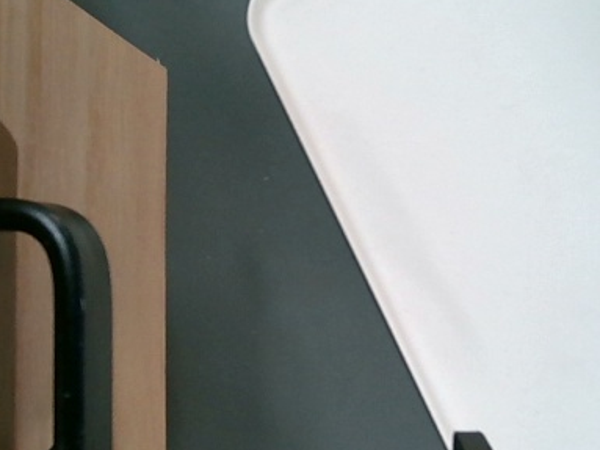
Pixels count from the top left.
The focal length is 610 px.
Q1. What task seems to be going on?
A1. Unclear; nothing is visibly being handled

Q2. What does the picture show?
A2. It shows a close view of a white tray-like object on a dark grey surface, beside a wooden piece with a black handle.

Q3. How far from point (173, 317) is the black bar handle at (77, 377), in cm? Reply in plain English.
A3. Taking depth into account, the black bar handle at (77, 377) and point (173, 317) are 29.9cm apart.

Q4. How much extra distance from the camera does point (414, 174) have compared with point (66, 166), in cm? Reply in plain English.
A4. Relative to the camera, point (414, 174) is deeper than point (66, 166) by 18.4cm.

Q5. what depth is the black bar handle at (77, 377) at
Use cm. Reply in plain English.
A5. The black bar handle at (77, 377) is at a depth of 12.3cm.

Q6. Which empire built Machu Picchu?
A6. The Inca Empire

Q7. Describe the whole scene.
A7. A white, tray-like object with a raised rim and a rounded corner lies on a dark grey surface, filling much of the right side. On the left is a light brown wooden piece with a curved black handle. A small dark tip pokes in at the bottom edge, towards the right.

